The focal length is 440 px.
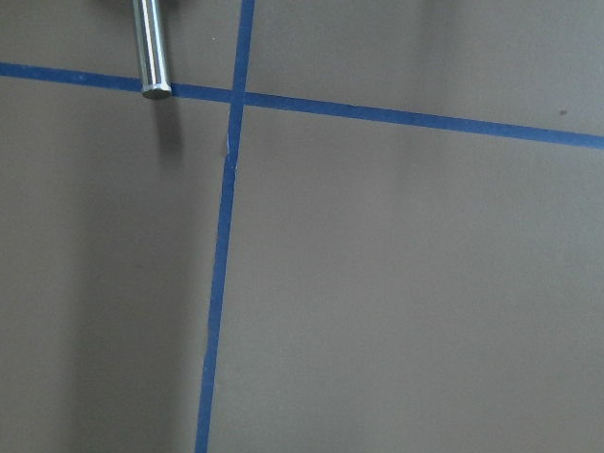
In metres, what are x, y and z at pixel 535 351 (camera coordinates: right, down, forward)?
(0.193, 0.104, 0.367)

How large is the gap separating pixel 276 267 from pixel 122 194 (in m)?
0.131

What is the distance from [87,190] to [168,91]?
0.369 feet

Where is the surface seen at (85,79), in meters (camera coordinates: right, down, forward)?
(-0.163, -0.111, 0.336)

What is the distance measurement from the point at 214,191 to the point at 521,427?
0.320 m

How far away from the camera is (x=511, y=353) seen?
36.6cm

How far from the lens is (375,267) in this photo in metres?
0.355

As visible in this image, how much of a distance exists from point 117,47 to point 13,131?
101 mm

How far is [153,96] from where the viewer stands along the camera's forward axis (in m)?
0.290

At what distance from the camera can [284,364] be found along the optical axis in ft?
1.168

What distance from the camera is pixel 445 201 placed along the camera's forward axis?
0.355 metres

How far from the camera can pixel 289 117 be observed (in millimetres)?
345

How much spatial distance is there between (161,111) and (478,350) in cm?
31.7

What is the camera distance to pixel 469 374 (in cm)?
36.5

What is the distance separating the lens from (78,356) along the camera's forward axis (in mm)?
347

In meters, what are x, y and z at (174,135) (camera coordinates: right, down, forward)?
(-0.098, -0.070, 0.342)

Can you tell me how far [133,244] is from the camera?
344 millimetres

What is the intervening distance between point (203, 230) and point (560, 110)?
0.302 m
